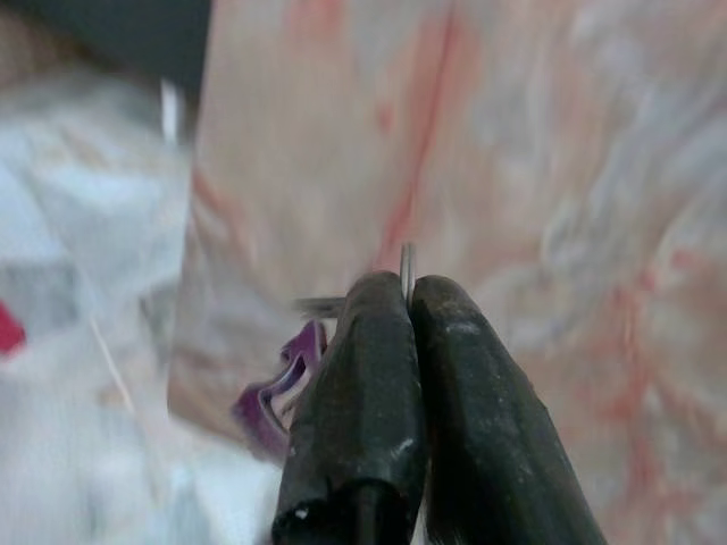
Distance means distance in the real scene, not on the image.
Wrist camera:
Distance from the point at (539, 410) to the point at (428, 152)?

Roughly 7.8 inches

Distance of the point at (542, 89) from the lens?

Roughly 8.2 inches

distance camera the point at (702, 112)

Roughly 7.9 inches

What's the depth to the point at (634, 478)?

Roughly 15.8 inches

